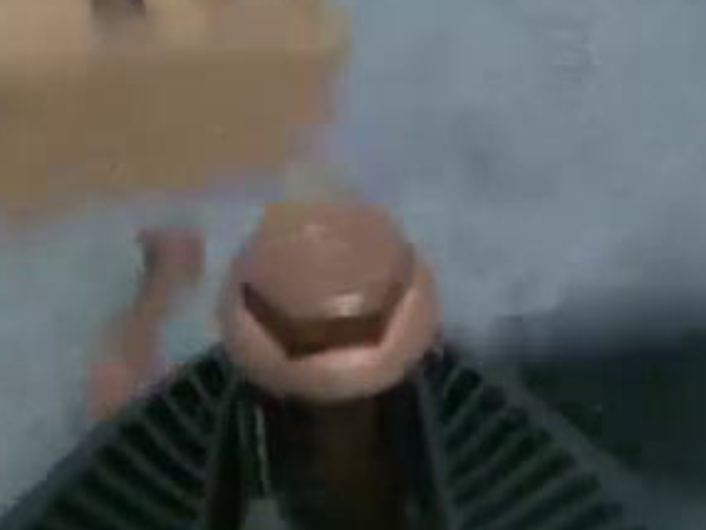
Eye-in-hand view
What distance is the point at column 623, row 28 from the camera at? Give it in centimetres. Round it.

roughly 52 cm

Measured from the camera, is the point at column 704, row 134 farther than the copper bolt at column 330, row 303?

yes

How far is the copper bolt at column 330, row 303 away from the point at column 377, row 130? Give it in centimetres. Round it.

roughly 32 cm

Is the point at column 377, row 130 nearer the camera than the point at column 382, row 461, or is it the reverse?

the point at column 382, row 461

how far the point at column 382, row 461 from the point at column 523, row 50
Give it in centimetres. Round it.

roughly 39 cm

